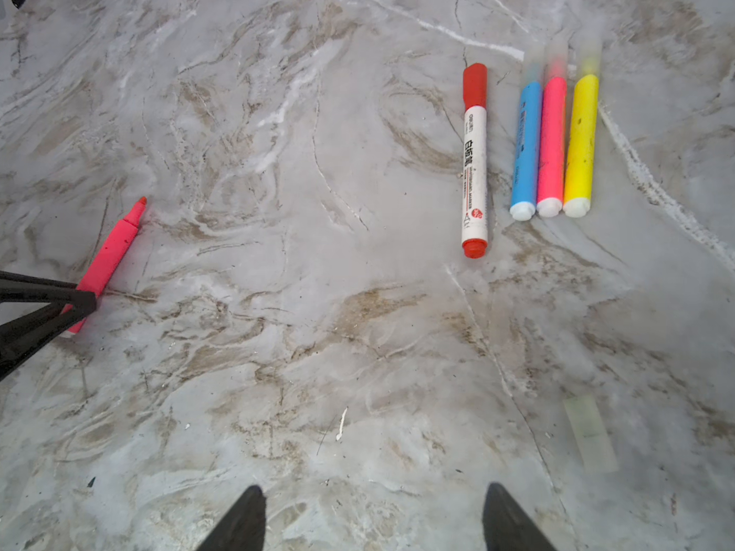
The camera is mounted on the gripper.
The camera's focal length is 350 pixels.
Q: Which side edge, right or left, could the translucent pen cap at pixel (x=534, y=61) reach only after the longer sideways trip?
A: Left
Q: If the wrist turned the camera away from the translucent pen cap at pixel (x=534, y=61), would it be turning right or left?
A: Left
